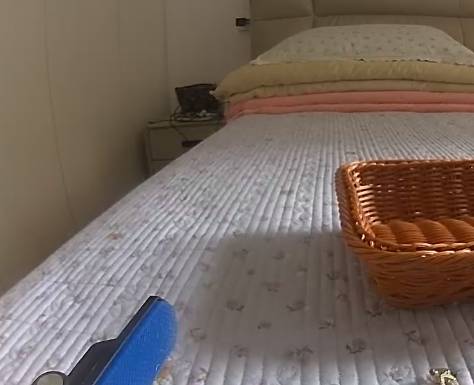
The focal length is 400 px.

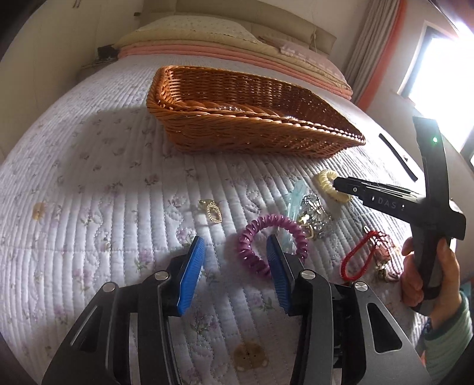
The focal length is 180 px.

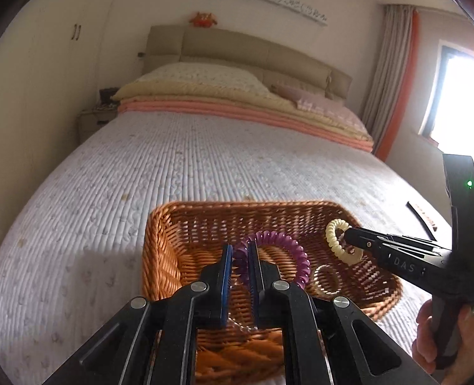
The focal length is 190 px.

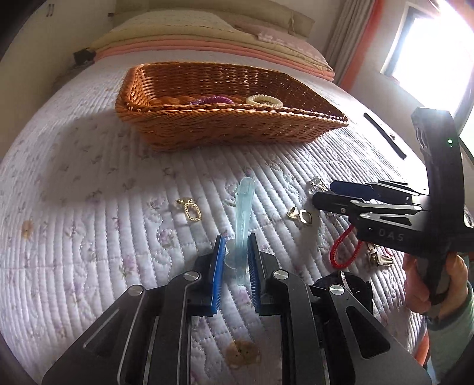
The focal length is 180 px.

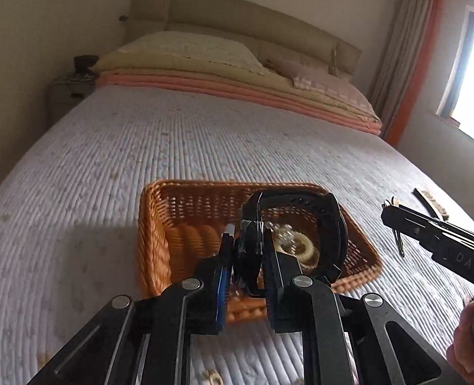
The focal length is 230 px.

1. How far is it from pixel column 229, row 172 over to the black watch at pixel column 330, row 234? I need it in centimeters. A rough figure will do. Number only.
36
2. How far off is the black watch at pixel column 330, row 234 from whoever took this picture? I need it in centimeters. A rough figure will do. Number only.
13
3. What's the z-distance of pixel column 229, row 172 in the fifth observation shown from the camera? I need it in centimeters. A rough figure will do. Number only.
47
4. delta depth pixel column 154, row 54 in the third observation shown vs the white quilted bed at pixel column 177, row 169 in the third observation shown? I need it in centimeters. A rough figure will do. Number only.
72
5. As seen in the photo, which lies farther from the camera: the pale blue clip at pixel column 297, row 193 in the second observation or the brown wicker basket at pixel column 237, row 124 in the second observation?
pale blue clip
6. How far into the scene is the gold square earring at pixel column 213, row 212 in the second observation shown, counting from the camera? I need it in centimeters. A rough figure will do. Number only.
15
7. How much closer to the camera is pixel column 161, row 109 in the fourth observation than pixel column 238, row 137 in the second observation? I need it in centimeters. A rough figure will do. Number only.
5
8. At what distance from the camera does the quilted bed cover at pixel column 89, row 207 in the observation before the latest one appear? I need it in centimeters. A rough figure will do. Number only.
12
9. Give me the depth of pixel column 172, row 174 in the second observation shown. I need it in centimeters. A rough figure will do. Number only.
16
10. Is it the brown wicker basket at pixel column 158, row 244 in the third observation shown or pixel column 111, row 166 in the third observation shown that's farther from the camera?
pixel column 111, row 166 in the third observation shown
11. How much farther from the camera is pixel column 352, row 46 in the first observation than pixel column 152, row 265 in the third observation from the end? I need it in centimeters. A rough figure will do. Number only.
100
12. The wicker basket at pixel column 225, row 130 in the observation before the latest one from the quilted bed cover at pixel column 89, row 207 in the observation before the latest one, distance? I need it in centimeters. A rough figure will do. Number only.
14
